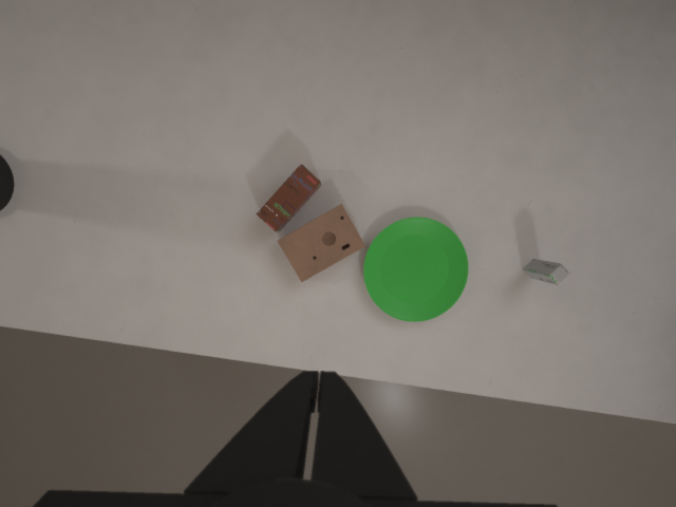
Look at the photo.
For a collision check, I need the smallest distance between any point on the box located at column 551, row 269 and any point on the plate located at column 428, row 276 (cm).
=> 7.9
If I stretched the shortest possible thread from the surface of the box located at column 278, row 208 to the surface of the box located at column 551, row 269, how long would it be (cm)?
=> 29.5
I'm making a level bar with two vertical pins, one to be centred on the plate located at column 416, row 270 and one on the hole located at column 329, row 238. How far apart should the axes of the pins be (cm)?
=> 12.2
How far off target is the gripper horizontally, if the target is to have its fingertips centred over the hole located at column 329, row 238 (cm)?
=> 5.6
